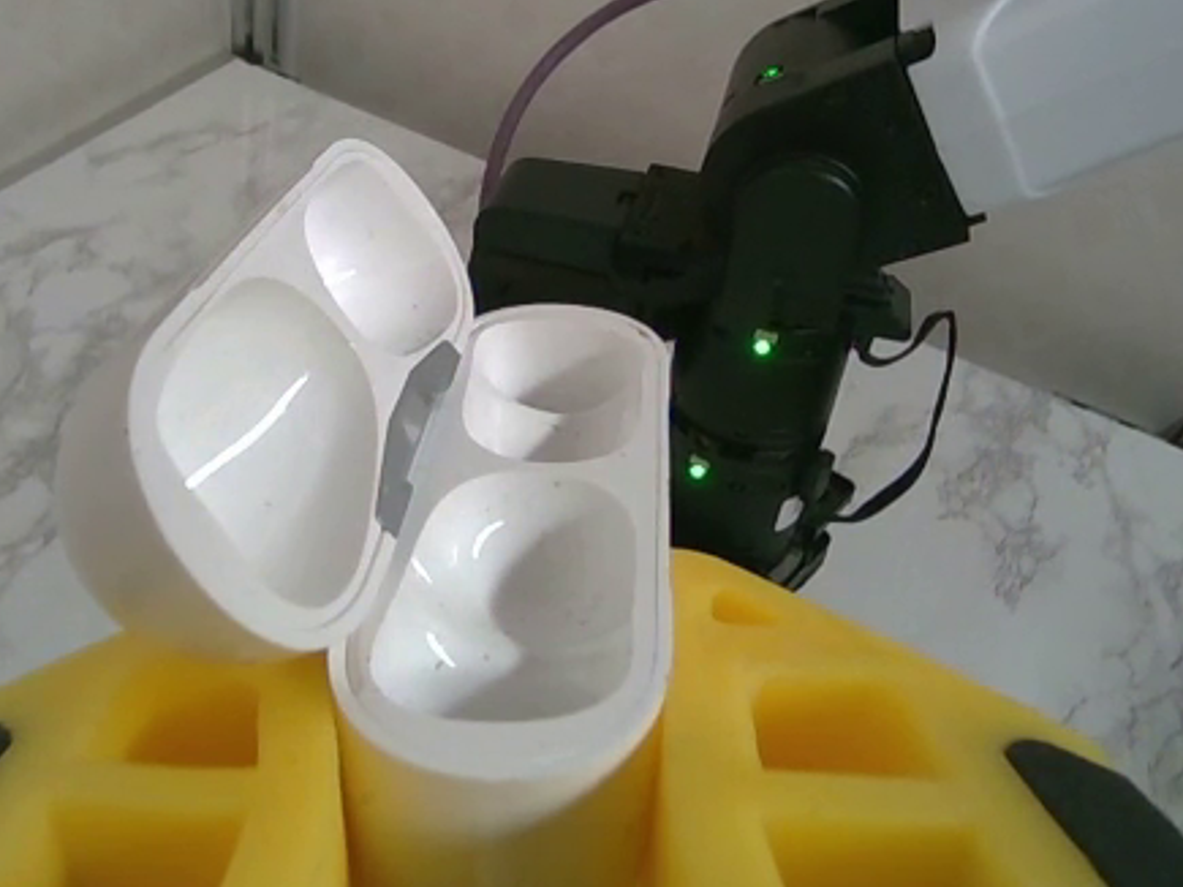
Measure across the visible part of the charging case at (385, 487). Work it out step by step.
Physical span ≈ 4.2 cm
Edges: (193, 285), (649, 765)
Span in pixels = √((649 − 193)² + (765 − 285)²) = 662 px
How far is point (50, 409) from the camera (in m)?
0.51
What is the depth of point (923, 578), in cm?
51.7
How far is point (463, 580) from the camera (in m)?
0.07
